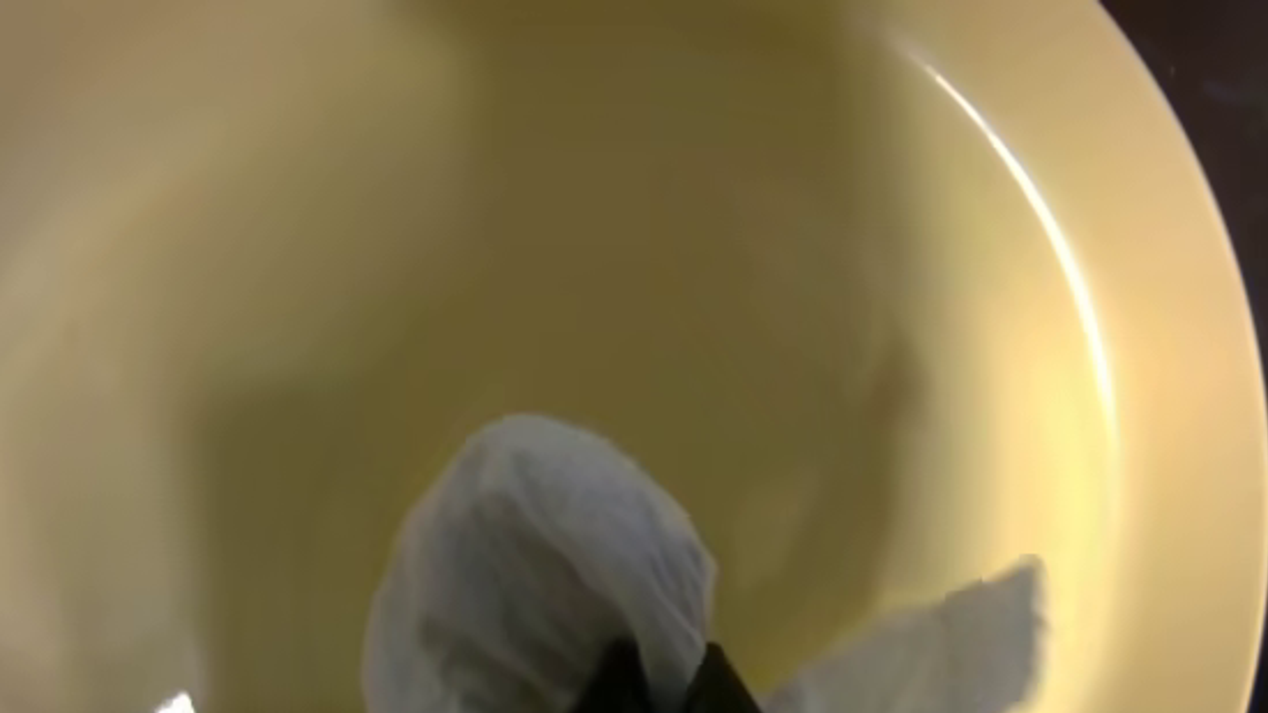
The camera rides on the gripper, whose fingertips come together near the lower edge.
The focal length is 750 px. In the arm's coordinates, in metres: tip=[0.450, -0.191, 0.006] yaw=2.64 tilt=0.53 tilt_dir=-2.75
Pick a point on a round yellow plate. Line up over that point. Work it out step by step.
Round yellow plate: pixel (1066, 301)
Spot straight below the gripper: (619, 649)
Error right in the picture: about 0.067 m
Error up in the picture: about 0.050 m
Picture right, in the arm's axes = (cos(yaw), sin(yaw)) = (cos(2.64), sin(2.64)) = (-0.877, 0.481)
Picture up, in the arm's axes = (-sin(yaw), cos(yaw)) = (-0.481, -0.877)
Move = error right * picture right + error up * picture up = 0.067 * (-0.877, 0.481) + 0.050 * (-0.481, -0.877) = (-0.083, -0.012) m
New position = tip + move = (0.450, -0.191) + (-0.083, -0.012) = (0.367, -0.203) m
Distance to move = sqrt((-0.083)^2 + (-0.012)^2) = 0.084 m
Lined up to begin with (within 0.02 m)? 0.084 >= 0.02, so no
